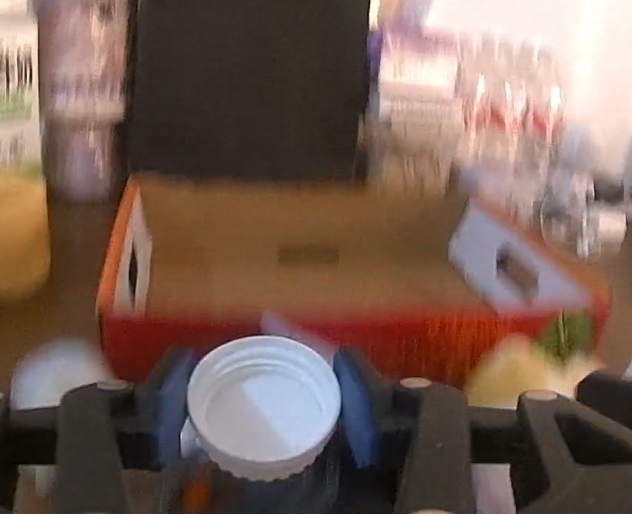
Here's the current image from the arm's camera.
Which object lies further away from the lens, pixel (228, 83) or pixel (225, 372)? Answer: Pixel (228, 83) is further.
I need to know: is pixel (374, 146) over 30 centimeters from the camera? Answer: Yes
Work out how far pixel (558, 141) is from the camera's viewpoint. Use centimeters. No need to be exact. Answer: The camera is 78 centimeters from pixel (558, 141).
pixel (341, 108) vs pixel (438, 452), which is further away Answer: I think pixel (341, 108).
